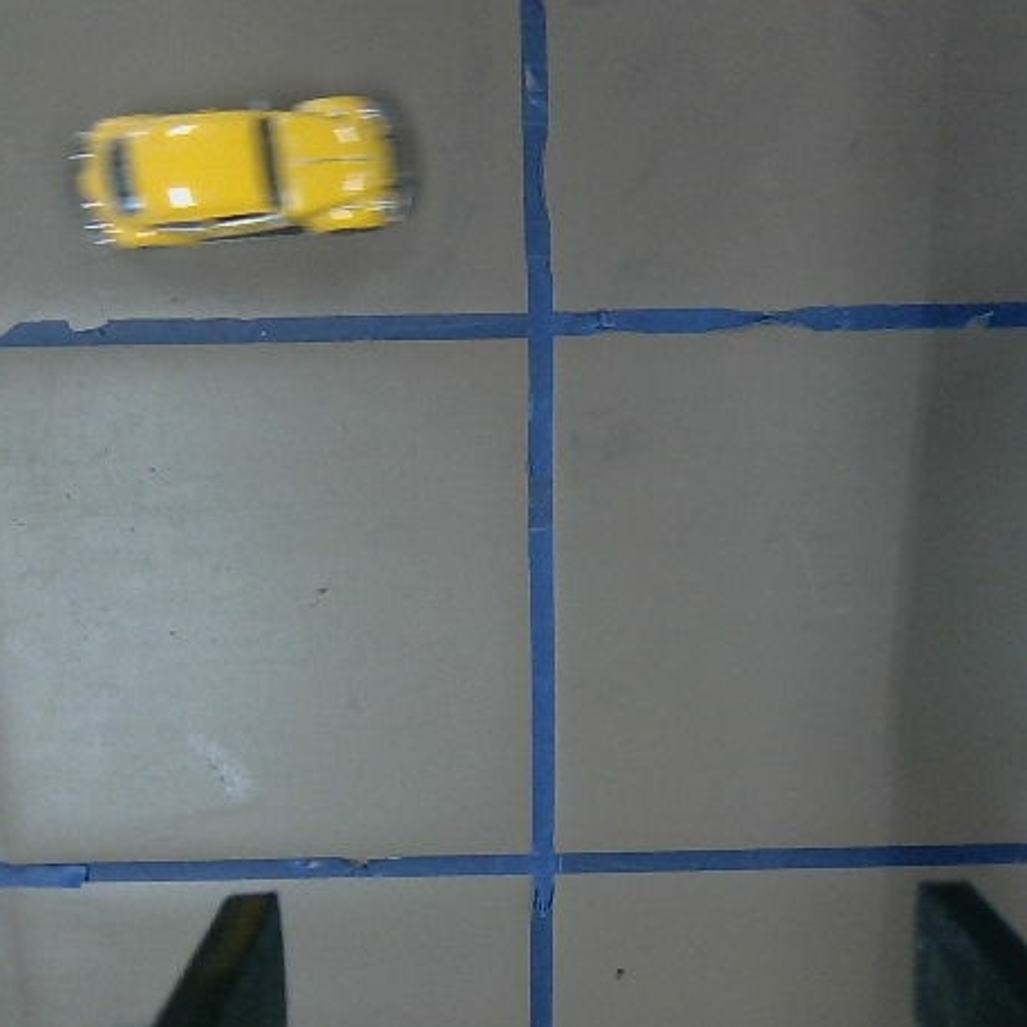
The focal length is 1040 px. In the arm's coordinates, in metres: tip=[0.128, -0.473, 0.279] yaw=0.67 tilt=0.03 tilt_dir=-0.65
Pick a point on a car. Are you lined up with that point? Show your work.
Car: at (314, 166)
Going straight down, the gripper lands at: (539, 578)
Error right in the image: about -0.082 m
Error up in the image: about 0.164 m
Image right, in the arm's axes = (cos(yaw), sin(yaw)) = (cos(0.67), sin(0.67)) = (0.784, 0.621)
Image up, in the arm's axes = (-sin(yaw), cos(yaw)) = (-0.621, 0.784)
Move = error right * image right + error up * image up = -0.082 * (0.784, 0.621) + 0.164 * (-0.621, 0.784) = (-0.166, 0.078) m
New position = tip + move = (0.128, -0.473) + (-0.166, 0.078) = (-0.038, -0.395) m
Length of the move = sqrt((-0.166)^2 + 0.078^2) = 0.183 m
Lined up (within 0.02 m)? 0.183 >= 0.02, so no
